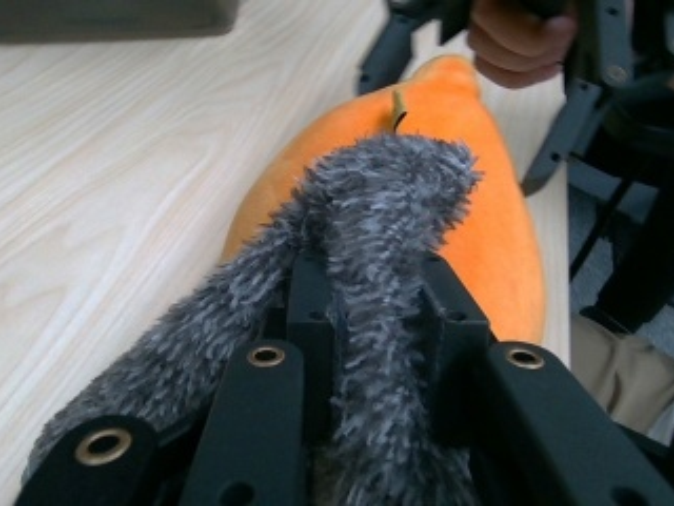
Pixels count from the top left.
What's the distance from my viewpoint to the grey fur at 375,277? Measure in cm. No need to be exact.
Roughly 8 centimeters from the viewpoint.
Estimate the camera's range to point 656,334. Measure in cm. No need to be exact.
Approximately 119 centimeters.
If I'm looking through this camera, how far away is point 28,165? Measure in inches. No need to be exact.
Its depth is about 9 inches.
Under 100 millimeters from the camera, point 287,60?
Nope
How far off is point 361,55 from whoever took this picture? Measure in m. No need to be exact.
That's 0.39 meters.
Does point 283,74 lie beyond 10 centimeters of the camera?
Yep
